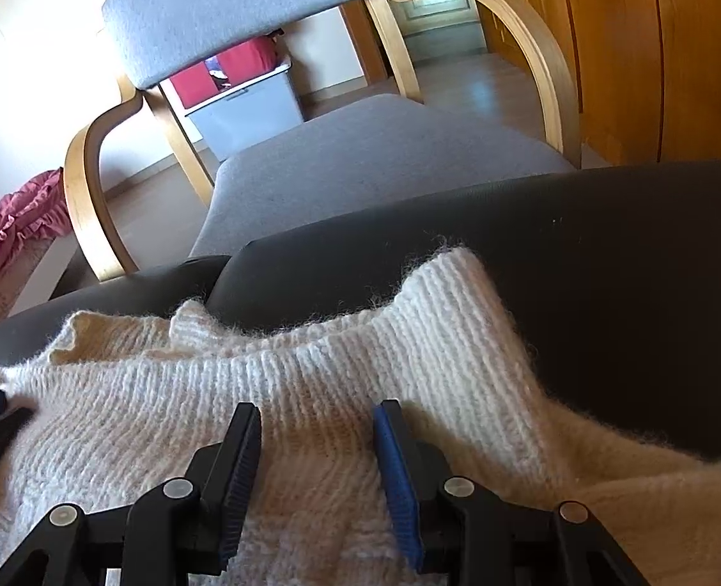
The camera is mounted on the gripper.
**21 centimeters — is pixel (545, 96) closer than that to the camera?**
no

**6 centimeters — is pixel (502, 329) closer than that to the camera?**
no

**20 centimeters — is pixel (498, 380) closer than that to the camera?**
yes

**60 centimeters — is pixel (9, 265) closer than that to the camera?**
no

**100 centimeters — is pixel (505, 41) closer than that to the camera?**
no

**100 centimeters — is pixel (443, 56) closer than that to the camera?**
no

